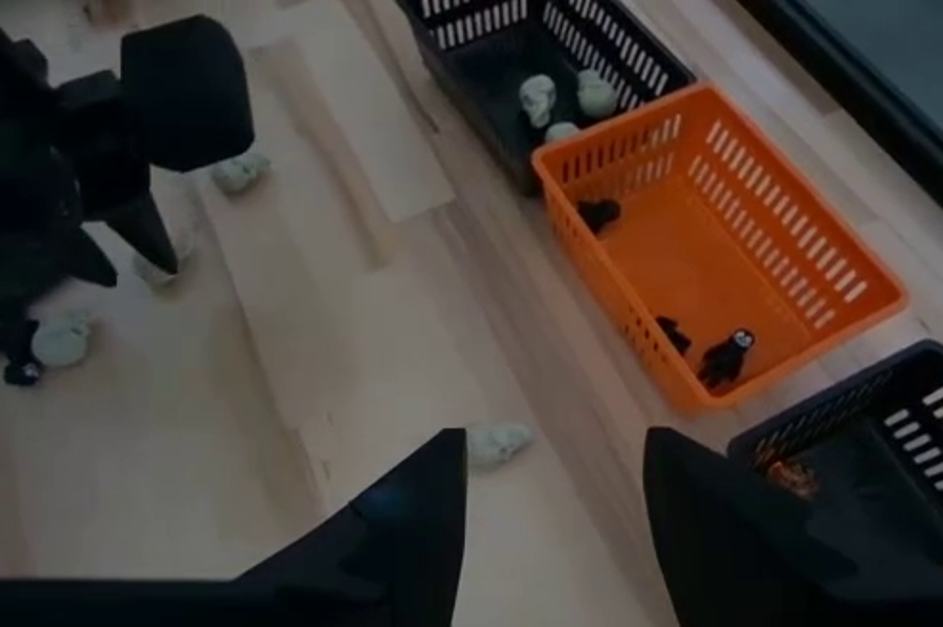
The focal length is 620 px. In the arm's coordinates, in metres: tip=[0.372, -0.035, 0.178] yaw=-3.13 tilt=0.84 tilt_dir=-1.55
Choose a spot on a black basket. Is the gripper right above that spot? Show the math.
Black basket: pixel (494, 41)
Where the gripper would land: (520, 585)
Error right in the image ≈ -0.013 m
Error up in the image ≈ 0.342 m
Image right, in the arm's axes = (cos(yaw), sin(yaw)) = (cos(-3.13), sin(-3.13)) = (-1.000, -0.012)
Image up, in the arm's axes = (-sin(yaw), cos(yaw)) = (0.012, -1.000)
Move = error right × image right + error up × image up = -0.013 × (-1.000, -0.012) + 0.342 × (0.012, -1.000) = (0.017, -0.342) m
Target = tip + move = (0.372, -0.035) + (0.017, -0.342) = (0.389, -0.377) m
Distance to move = √(0.017² + (-0.342)²) = 0.342 m
Lined up (within 0.02 m)? 0.342 ≥ 0.02, so no
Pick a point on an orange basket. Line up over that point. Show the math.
Orange basket: pixel (727, 255)
Where the gripper would land: (520, 585)
Error right in the image ≈ 0.119 m
Error up in the image ≈ 0.175 m
Image right, in the arm's axes = (cos(yaw), sin(yaw)) = (cos(-3.13), sin(-3.13)) = (-1.000, -0.012)
Image up, in the arm's axes = (-sin(yaw), cos(yaw)) = (0.012, -1.000)
Move = error right × image right + error up × image up = 0.119 × (-1.000, -0.012) + 0.175 × (0.012, -1.000) = (-0.117, -0.176) m
Target = tip + move = (0.372, -0.035) + (-0.117, -0.176) = (0.255, -0.211) m
Distance to move = √((-0.117)² + (-0.176)²) = 0.211 m
Lined up before moving (within 0.02 m)? 0.211 ≥ 0.02, so no
